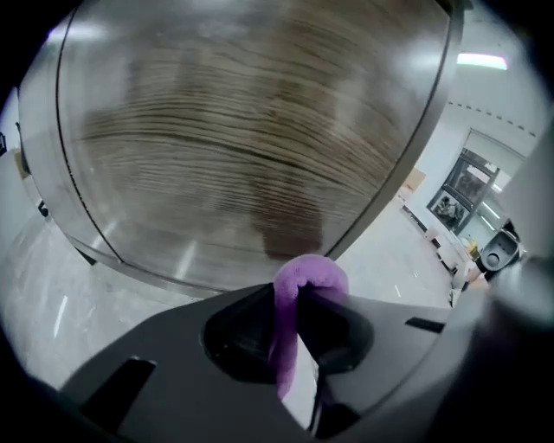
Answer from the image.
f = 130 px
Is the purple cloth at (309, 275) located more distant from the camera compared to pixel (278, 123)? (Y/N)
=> Y
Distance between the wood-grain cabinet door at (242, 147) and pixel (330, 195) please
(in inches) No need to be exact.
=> Approx. 3 in
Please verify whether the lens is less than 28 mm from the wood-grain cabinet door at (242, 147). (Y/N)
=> N
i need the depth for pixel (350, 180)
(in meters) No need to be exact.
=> Approx. 0.09 m
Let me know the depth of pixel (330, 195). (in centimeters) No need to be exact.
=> Approx. 10 cm
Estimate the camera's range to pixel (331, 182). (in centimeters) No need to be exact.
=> Approx. 9 cm
